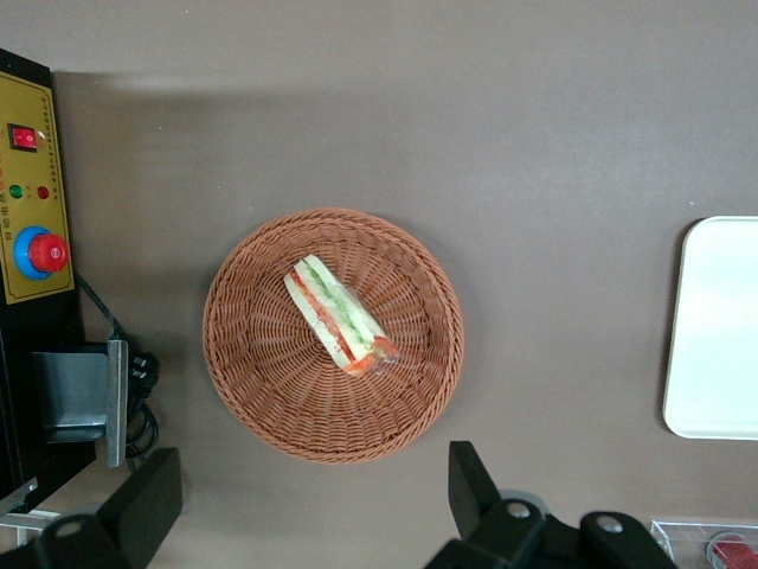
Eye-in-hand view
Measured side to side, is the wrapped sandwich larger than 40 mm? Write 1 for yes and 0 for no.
1
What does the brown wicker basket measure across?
roughly 288 mm
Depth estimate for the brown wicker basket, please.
roughly 563 mm
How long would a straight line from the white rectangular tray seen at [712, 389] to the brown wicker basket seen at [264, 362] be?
roughly 541 mm
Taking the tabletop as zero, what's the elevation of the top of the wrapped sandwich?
roughly 132 mm
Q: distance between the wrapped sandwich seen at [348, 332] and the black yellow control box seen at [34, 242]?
roughly 356 mm
